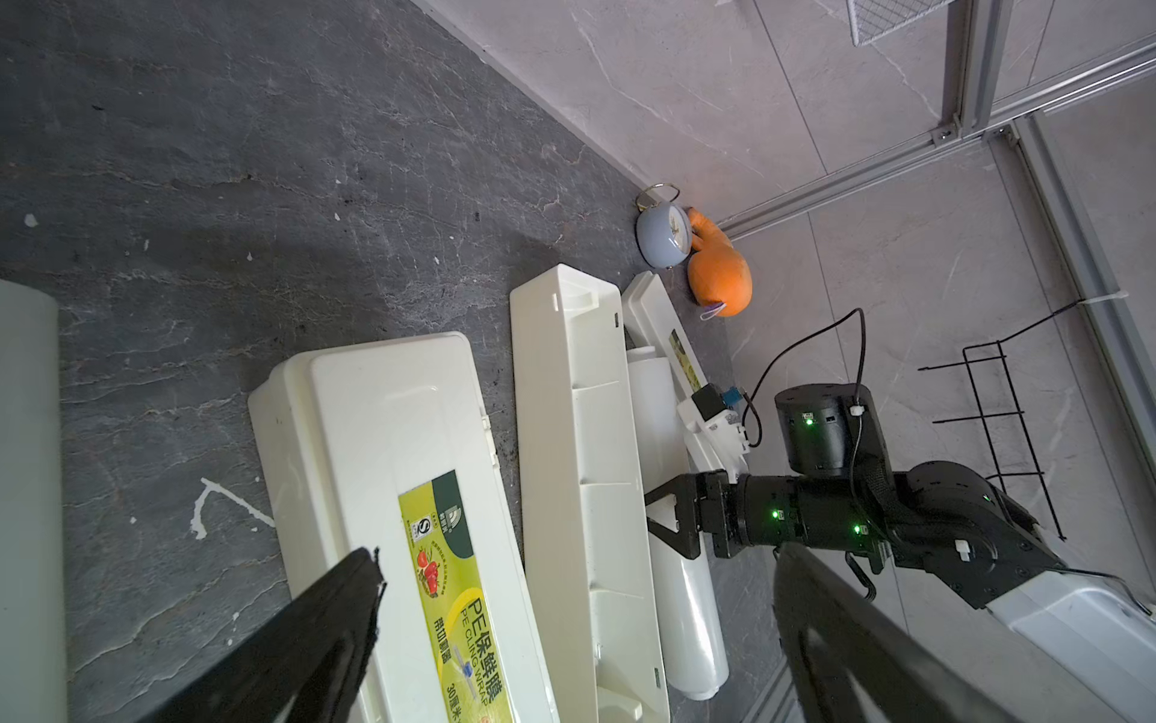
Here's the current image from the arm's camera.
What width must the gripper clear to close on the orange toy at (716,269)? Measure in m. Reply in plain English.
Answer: To fit around the orange toy at (716,269), the fingers should spread 0.085m.
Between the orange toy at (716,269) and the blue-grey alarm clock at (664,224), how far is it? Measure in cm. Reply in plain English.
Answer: Taking depth into account, the blue-grey alarm clock at (664,224) and the orange toy at (716,269) are 15.0cm apart.
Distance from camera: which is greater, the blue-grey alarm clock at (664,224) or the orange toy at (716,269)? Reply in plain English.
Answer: Depth comparison of the blue-grey alarm clock at (664,224) and the orange toy at (716,269): the farther is the orange toy.
